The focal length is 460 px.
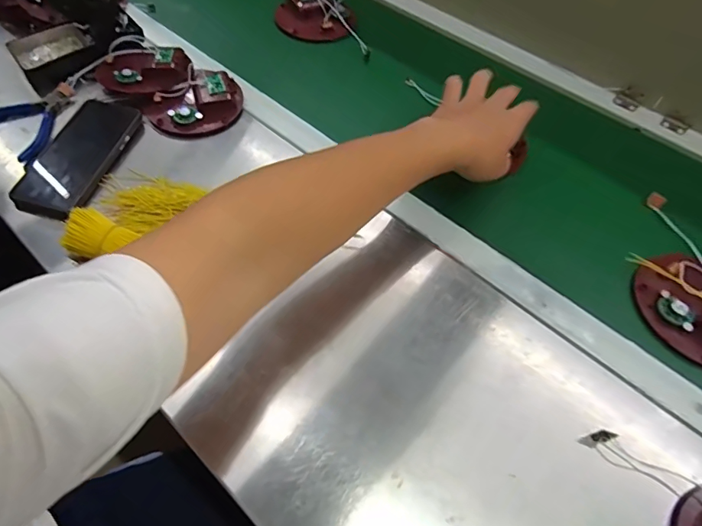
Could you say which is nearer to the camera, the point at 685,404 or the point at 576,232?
the point at 685,404

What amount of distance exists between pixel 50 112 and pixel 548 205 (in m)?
0.690

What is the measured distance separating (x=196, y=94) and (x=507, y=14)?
74.6 cm

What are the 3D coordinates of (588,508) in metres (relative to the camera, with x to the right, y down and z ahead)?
(0.175, 0.187, 0.381)

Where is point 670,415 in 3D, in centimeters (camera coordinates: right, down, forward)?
(25.5, 12.5, 42.0)

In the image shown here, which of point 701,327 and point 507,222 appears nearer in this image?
point 701,327

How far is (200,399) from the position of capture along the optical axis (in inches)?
18.49

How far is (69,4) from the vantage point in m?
0.580

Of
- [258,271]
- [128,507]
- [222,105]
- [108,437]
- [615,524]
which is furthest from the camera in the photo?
[222,105]

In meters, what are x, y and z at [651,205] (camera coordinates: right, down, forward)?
(0.328, -0.065, 0.569)

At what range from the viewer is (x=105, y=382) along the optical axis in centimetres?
16.9

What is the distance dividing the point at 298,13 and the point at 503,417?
0.614m

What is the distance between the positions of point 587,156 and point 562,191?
0.115 metres

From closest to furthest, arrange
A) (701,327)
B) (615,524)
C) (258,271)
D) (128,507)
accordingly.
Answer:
(258,271), (615,524), (128,507), (701,327)

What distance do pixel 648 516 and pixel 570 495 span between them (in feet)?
0.173

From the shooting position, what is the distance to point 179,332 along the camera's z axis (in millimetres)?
203

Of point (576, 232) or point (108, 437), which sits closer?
point (108, 437)

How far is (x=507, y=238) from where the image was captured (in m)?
0.719

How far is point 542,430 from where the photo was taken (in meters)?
0.411

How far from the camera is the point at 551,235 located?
0.705 metres

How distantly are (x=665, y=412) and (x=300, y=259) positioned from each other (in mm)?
336

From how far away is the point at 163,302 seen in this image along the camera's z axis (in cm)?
19.9

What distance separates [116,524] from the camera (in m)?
0.410
